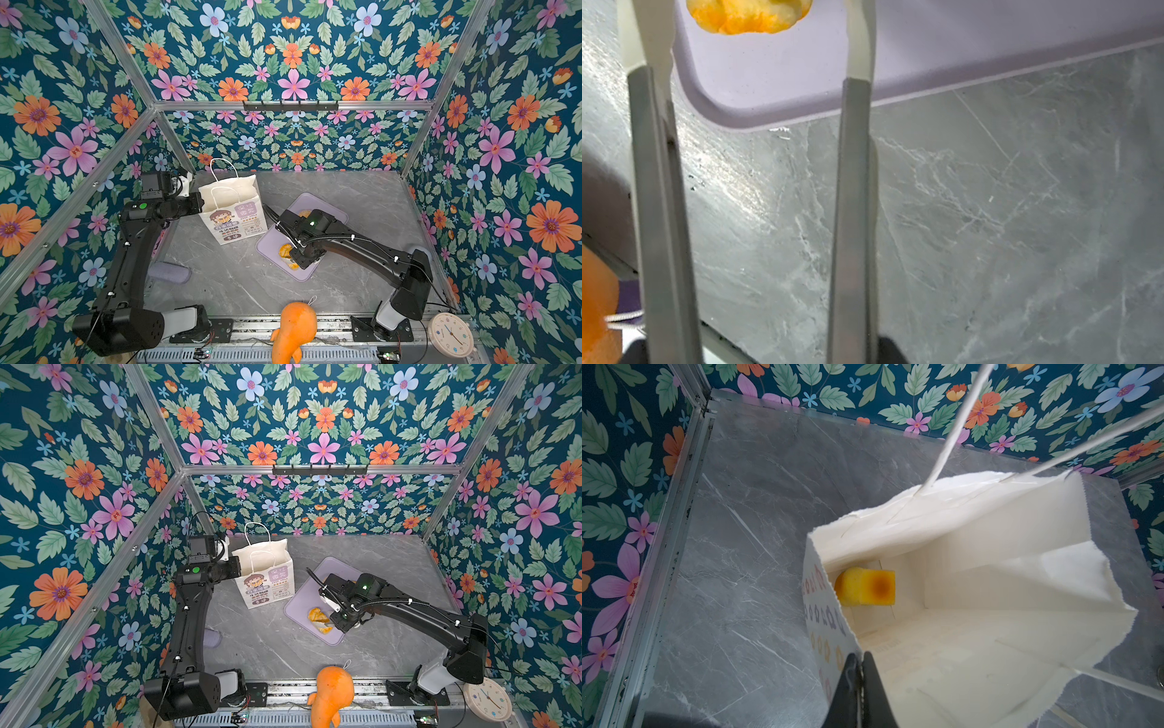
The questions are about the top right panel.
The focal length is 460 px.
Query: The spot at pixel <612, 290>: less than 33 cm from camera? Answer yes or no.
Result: yes
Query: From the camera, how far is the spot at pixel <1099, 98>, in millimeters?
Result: The spot at pixel <1099, 98> sits about 296 mm away.
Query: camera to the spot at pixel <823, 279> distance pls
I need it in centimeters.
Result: That's 30.5 cm.
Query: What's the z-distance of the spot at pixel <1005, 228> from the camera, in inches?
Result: Around 12.6 in.
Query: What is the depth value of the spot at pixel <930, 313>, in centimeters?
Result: 33.4 cm or so.
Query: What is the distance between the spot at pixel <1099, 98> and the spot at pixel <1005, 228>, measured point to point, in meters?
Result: They're about 0.087 m apart.
